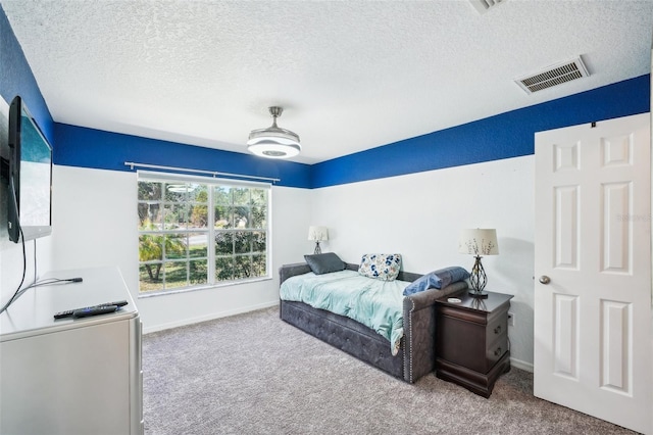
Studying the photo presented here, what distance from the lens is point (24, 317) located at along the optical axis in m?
1.07

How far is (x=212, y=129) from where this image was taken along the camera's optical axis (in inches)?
133

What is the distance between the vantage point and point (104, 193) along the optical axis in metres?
3.37

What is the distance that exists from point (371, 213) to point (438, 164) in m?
1.18

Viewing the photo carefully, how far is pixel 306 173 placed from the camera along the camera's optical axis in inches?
207

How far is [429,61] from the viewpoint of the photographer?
197 cm

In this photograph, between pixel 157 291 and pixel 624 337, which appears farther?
pixel 157 291

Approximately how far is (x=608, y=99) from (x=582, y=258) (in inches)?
53.6

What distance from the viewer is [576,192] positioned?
2102 mm

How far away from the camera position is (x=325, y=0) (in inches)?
55.8

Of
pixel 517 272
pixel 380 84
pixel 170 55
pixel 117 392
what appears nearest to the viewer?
pixel 117 392

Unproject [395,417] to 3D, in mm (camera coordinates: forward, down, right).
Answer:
(2023, 1417, 489)

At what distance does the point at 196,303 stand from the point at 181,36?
332cm

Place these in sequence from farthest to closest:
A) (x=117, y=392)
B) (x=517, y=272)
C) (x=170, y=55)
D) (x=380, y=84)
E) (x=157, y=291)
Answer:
(x=157, y=291)
(x=517, y=272)
(x=380, y=84)
(x=170, y=55)
(x=117, y=392)

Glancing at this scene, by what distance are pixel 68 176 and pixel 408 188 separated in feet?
13.1

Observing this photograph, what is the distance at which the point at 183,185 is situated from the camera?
3.99m

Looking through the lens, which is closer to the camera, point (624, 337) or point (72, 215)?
point (624, 337)

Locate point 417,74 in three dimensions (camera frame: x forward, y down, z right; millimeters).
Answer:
(2131, -1072, 683)

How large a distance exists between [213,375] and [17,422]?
6.11 feet

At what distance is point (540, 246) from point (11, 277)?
11.2ft

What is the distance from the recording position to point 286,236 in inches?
193

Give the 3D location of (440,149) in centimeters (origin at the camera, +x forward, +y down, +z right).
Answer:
(342, -81, 137)

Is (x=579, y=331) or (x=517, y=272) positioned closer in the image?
(x=579, y=331)
